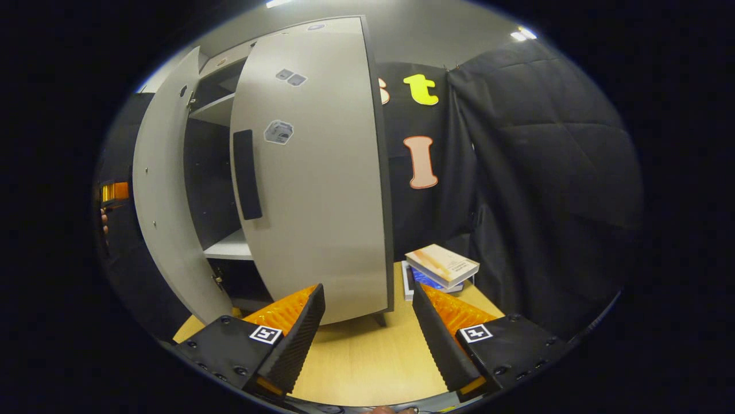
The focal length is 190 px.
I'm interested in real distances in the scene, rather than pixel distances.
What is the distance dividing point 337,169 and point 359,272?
8.68 inches

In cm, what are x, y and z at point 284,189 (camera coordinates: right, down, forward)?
(-13.2, -3.9, 26.5)

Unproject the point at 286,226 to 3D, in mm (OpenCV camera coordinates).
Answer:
(-134, 28, 279)

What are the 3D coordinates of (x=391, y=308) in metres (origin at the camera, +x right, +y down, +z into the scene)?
(0.060, 0.280, 0.403)

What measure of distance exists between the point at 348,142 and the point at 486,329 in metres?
0.305

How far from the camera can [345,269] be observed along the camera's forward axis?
330 millimetres

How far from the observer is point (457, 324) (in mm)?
74

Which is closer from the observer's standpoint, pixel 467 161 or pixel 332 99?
pixel 332 99

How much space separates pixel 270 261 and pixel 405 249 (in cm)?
73.4

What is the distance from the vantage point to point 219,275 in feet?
1.181

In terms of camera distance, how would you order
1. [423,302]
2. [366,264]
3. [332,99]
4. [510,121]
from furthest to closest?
[510,121] → [366,264] → [332,99] → [423,302]

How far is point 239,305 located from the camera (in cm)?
35.8

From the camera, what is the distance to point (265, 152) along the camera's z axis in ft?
0.786

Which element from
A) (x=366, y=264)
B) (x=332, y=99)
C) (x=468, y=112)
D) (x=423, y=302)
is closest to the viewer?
(x=423, y=302)

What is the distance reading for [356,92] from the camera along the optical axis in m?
0.255

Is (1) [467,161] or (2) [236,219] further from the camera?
(1) [467,161]

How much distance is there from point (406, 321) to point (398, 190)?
2.050 feet

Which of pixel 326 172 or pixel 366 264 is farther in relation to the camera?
pixel 366 264

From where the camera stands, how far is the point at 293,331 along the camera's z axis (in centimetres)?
7.1

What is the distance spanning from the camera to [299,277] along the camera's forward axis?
1.005 feet

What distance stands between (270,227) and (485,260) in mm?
984

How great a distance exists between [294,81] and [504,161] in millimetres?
819

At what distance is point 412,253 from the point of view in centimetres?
72.2
